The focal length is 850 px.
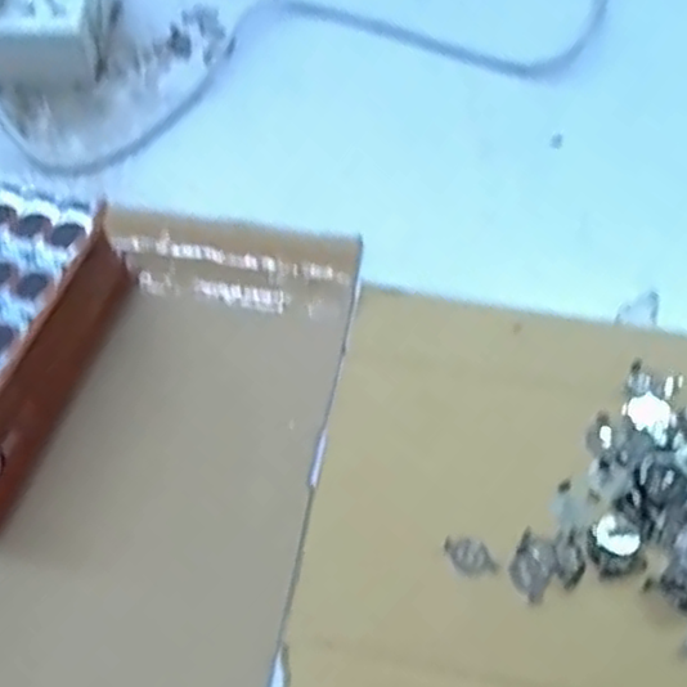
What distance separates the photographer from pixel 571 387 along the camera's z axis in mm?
406

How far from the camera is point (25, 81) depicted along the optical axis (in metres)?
0.52

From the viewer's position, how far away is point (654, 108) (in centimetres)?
51.3

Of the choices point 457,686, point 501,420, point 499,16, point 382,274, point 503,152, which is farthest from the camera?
point 499,16

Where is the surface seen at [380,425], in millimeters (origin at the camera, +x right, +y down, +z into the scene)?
(16, 39, 394)

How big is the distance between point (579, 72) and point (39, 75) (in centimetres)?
33.1

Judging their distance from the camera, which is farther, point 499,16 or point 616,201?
point 499,16

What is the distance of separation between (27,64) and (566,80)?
1.077 feet

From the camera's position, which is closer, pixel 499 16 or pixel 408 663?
pixel 408 663

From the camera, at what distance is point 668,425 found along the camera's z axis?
0.39 meters

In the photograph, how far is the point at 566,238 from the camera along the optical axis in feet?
1.53

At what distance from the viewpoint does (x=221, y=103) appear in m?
0.52

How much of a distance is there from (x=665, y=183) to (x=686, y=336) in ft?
0.34

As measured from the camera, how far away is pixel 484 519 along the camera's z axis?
1.205ft

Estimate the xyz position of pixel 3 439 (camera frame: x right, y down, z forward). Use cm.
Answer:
(-14.5, 4.1, 34.8)

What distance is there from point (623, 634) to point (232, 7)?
44.4cm

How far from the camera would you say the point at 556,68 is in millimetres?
528

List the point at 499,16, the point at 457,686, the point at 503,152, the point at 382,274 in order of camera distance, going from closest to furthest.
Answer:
the point at 457,686 → the point at 382,274 → the point at 503,152 → the point at 499,16

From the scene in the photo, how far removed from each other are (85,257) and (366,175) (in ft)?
0.60

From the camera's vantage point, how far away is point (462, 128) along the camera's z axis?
506 mm

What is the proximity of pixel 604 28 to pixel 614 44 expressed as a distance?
0.048 feet

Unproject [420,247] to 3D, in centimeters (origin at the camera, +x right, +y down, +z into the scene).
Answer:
(4.0, -5.1, 46.4)

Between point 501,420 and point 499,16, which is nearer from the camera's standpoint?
point 501,420
